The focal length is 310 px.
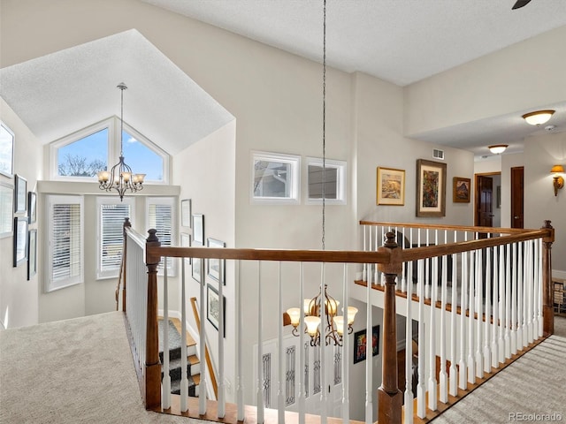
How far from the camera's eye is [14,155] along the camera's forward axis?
3.56m

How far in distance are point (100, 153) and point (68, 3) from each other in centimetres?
352

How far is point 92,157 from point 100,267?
2126mm

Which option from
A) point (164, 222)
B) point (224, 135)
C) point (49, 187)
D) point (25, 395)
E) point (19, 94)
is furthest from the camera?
point (164, 222)

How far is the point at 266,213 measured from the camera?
421 centimetres

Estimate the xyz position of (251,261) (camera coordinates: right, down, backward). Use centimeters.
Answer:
(-40, 64, -401)

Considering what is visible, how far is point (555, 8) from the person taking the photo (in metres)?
3.29

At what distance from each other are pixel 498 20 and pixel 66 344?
537 cm

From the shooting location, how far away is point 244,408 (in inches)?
65.2

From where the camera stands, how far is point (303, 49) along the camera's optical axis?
4.22 m

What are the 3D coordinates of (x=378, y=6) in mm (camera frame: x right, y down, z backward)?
(997, -2156, -3266)

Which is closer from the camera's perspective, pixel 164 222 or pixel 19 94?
pixel 19 94

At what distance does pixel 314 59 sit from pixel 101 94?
320 centimetres

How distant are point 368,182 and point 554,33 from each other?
278 centimetres

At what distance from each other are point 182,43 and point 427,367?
17.0ft

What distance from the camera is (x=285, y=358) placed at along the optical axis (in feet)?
14.0

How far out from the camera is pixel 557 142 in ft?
16.5

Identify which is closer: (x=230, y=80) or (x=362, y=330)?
(x=230, y=80)

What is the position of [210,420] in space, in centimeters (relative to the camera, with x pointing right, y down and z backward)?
(-37, 107, -159)

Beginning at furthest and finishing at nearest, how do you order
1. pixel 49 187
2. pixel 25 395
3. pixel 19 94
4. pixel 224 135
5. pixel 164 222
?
pixel 164 222
pixel 49 187
pixel 224 135
pixel 19 94
pixel 25 395

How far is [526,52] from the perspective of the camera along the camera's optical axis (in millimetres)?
3861

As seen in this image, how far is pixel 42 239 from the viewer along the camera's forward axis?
531cm
